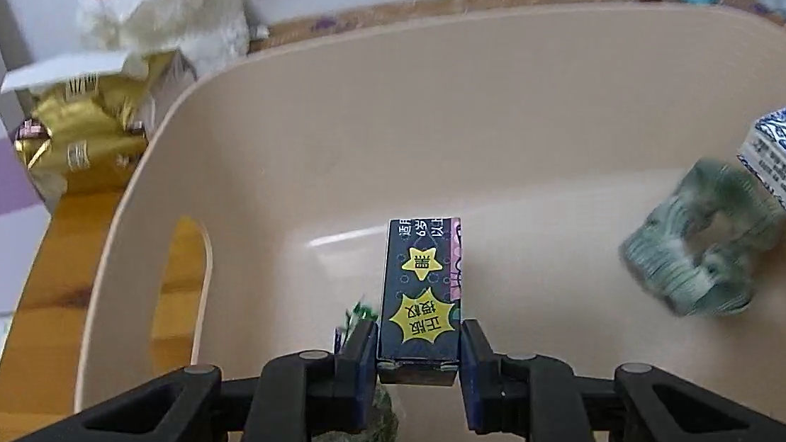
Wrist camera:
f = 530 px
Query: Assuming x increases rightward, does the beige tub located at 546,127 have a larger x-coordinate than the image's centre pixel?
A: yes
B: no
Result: A: yes
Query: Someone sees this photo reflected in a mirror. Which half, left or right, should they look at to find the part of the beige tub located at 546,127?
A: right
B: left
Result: B: left
